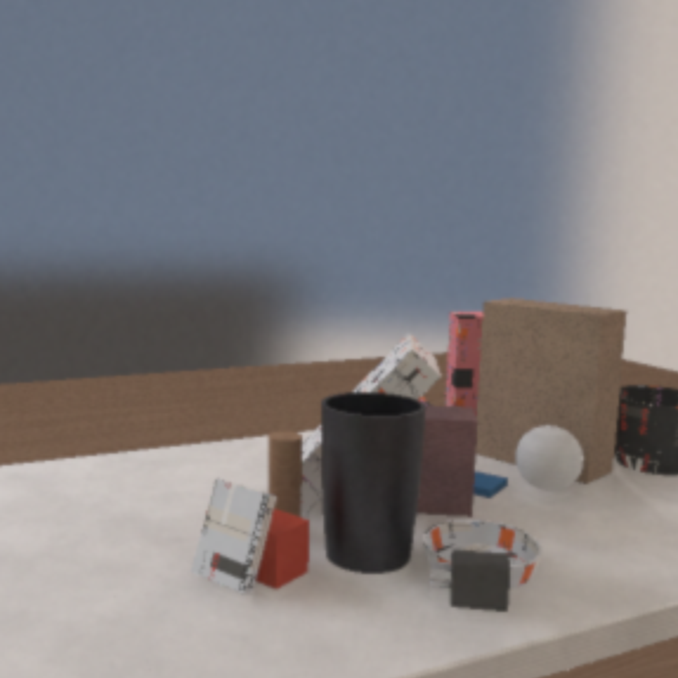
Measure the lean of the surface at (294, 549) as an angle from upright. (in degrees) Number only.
0
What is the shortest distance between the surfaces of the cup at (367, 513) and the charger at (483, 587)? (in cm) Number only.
4
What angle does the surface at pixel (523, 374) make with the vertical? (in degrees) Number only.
0
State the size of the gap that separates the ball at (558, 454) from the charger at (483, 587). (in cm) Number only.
23
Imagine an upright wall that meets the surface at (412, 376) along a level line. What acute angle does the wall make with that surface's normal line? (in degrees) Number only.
90
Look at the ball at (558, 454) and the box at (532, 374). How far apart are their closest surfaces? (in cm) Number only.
1
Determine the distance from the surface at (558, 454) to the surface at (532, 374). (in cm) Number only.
11
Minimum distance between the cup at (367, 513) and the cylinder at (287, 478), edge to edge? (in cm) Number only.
3
